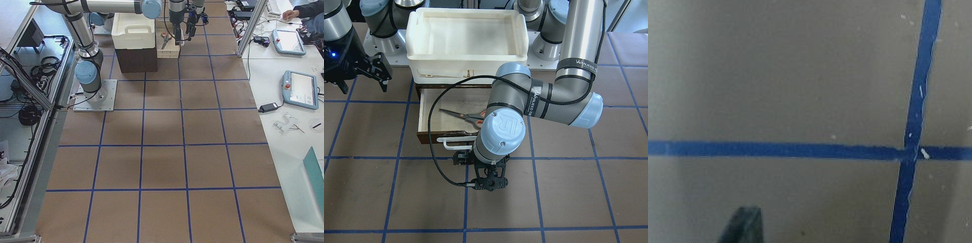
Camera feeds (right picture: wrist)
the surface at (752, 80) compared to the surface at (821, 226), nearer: The surface at (752, 80)
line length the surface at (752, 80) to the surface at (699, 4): 4.8 centimetres
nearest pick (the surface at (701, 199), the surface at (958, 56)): The surface at (958, 56)
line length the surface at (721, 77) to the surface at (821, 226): 11.7 centimetres
